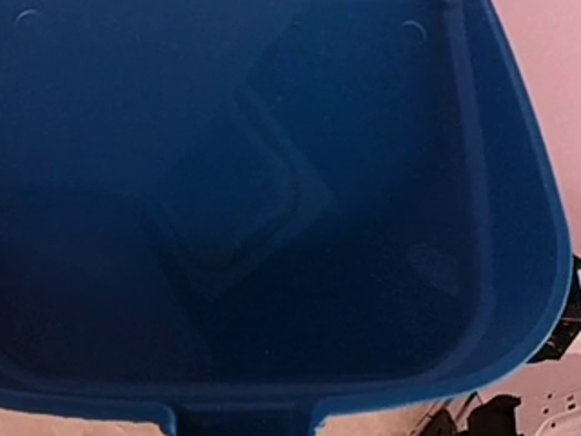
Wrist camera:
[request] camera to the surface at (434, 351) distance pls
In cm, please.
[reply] 11.5cm.
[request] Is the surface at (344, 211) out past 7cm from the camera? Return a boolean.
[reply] True
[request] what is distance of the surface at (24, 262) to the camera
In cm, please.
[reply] 11.1cm.
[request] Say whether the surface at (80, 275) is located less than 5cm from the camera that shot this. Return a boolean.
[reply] False
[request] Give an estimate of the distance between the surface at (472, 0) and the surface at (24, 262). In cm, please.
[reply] 11.3cm.
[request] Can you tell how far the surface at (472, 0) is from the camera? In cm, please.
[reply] 14.0cm.
